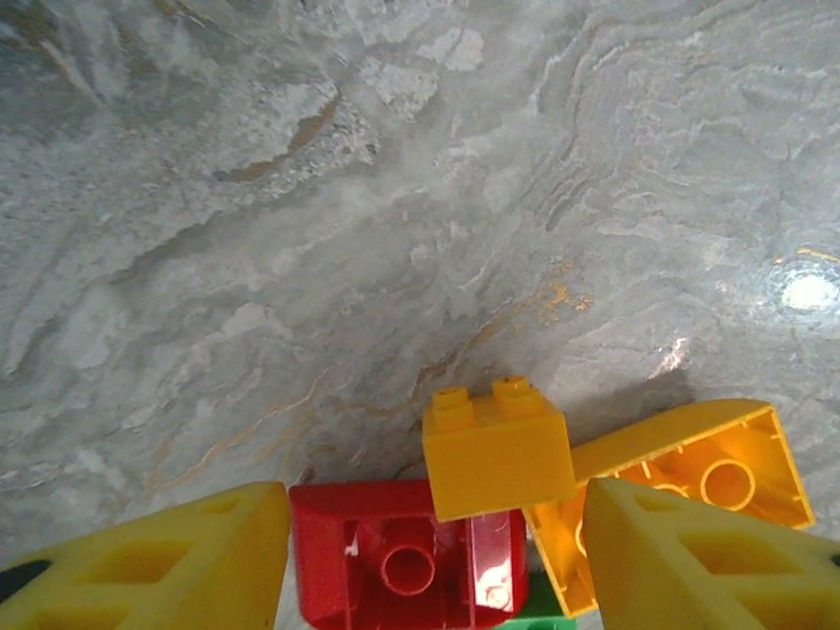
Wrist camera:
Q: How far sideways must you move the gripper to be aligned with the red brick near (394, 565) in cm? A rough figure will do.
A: left 1
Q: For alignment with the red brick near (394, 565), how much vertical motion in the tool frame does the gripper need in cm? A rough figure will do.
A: down 4
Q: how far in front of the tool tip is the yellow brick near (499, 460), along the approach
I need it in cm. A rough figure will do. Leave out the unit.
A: 2
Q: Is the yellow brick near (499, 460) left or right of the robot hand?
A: right
